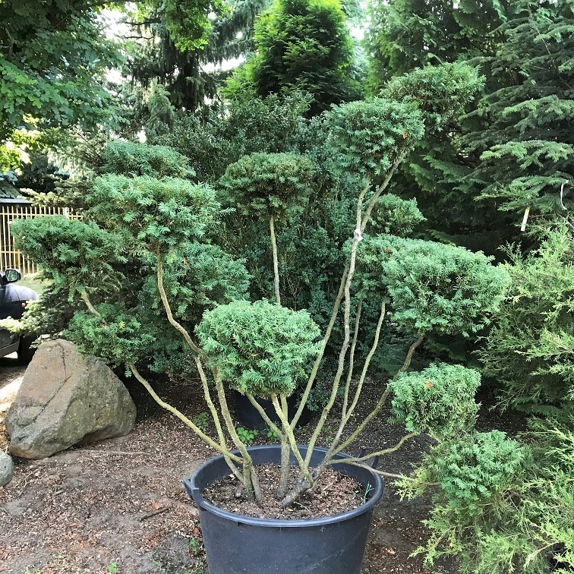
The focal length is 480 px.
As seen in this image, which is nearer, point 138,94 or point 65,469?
point 65,469

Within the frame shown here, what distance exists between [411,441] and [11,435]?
10.3 ft

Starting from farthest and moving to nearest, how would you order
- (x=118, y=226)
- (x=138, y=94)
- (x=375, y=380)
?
(x=138, y=94), (x=375, y=380), (x=118, y=226)

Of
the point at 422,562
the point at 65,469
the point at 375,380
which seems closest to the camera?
the point at 422,562

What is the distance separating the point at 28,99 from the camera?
3.82 meters

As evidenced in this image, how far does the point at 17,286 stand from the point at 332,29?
5261 millimetres

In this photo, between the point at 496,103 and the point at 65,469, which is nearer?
the point at 65,469

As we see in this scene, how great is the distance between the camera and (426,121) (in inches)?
107

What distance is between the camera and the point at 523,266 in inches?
120

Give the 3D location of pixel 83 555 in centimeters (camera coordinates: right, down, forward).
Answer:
(-106, 140, 250)

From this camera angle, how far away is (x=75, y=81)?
4160 millimetres

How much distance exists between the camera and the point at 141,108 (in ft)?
28.5

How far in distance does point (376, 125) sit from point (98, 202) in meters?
1.49

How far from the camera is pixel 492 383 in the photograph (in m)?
4.38

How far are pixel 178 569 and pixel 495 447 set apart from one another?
5.48 ft

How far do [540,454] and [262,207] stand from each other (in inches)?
75.9

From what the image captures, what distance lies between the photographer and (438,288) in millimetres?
2109

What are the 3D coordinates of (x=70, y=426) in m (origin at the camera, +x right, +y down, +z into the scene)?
(-1.60, 1.03, 3.54)

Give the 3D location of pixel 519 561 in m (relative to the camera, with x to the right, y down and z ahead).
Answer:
(0.97, 1.15, 2.01)

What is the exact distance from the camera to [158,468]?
350 cm

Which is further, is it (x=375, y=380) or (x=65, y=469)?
(x=375, y=380)

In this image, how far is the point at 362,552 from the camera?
223 cm

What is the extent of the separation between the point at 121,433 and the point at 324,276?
2.17 metres
